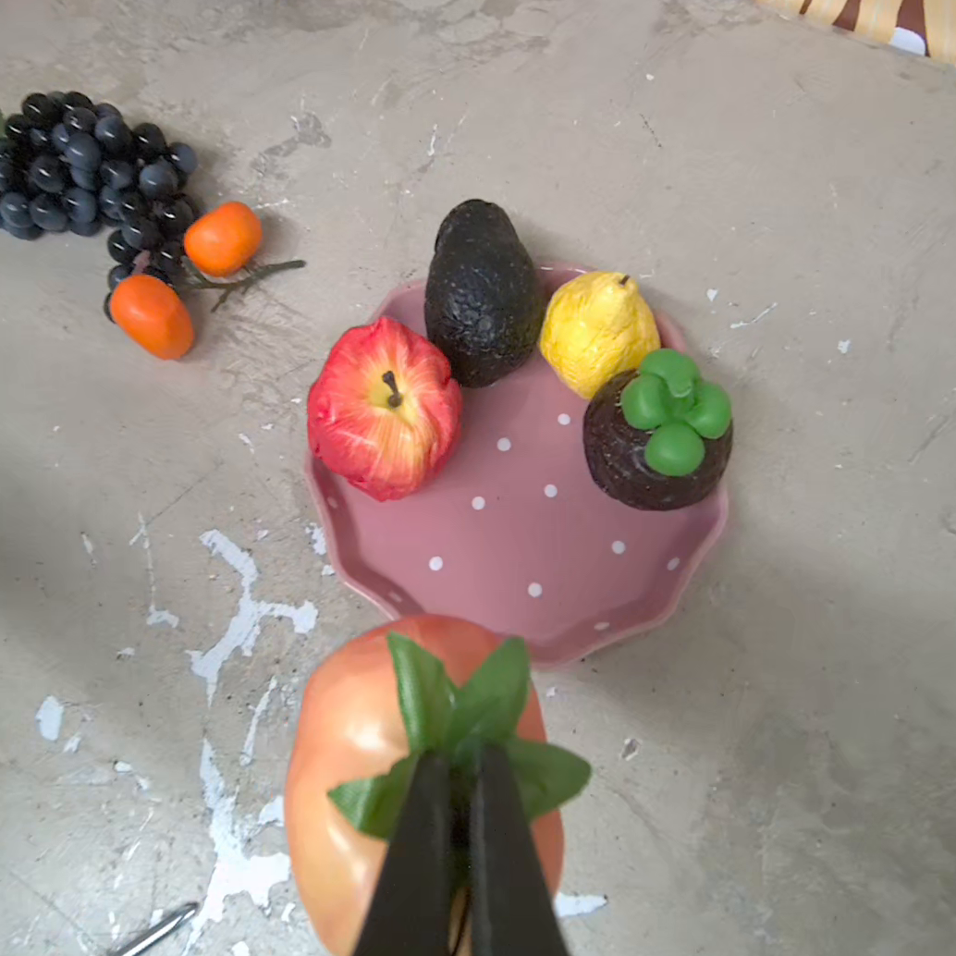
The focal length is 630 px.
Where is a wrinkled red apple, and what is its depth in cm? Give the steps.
Pixel: (384, 424)
Opposite edges: (345, 479), (427, 340)
Apparent size = √((427 − 345)² + (479 − 340)²) = 161 px
Physical size ≈ 6.3 cm
Distance from the camera = focal length × physical size ÷ apparent size = 630 × 6.3 ÷ 161 = 24.7 cm
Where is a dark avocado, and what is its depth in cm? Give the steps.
Pixel: (481, 293)
Opposite edges: (439, 226), (518, 366)
Apparent size = √((518 − 439)² + (366 − 226)²) = 161 px
Physical size ≈ 7.3 cm
Distance from the camera = focal length × physical size ÷ apparent size = 630 × 7.3 ÷ 161 = 28.6 cm
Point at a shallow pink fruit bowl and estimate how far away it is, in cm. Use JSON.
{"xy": [522, 543], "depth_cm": 28.9}
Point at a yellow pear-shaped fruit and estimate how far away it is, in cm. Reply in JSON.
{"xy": [594, 332], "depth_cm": 27.8}
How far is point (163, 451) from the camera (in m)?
0.327
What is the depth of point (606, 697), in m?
0.271
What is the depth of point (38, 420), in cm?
33.7
